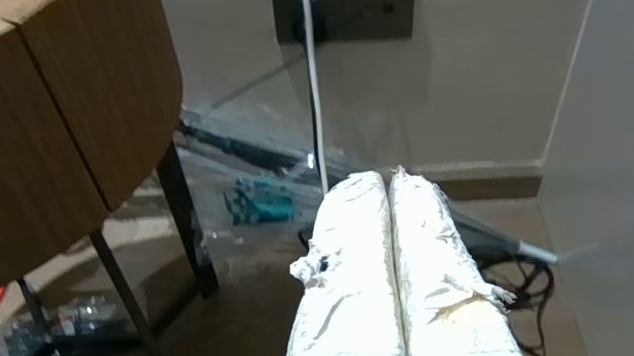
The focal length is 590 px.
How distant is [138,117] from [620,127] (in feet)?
1.70

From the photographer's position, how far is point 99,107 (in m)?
0.38

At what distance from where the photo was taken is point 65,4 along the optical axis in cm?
33.6

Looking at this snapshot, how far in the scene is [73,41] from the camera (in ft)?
1.15

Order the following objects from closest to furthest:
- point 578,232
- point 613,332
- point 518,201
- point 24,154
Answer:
point 24,154 → point 613,332 → point 578,232 → point 518,201

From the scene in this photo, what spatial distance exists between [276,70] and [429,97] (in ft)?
0.71

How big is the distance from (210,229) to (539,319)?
1.571 ft

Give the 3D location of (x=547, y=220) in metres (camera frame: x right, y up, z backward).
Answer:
(0.361, -0.068, -0.906)

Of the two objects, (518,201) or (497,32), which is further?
(518,201)

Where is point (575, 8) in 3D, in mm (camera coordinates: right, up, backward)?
(318, 209, -726)

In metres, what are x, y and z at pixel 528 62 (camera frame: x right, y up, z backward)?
(0.280, 0.154, -0.784)

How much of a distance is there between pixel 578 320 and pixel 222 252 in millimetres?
509

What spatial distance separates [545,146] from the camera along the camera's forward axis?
0.90m

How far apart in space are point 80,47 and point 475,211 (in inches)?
28.67

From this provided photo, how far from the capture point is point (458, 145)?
896mm

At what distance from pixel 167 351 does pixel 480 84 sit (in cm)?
57.9

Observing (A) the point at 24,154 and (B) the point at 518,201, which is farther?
(B) the point at 518,201

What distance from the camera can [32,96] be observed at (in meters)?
0.34

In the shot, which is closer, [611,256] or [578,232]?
[611,256]

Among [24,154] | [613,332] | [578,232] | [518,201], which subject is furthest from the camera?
[518,201]

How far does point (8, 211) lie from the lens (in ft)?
1.17

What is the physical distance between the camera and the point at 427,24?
0.75 m

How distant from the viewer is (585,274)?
0.76 metres
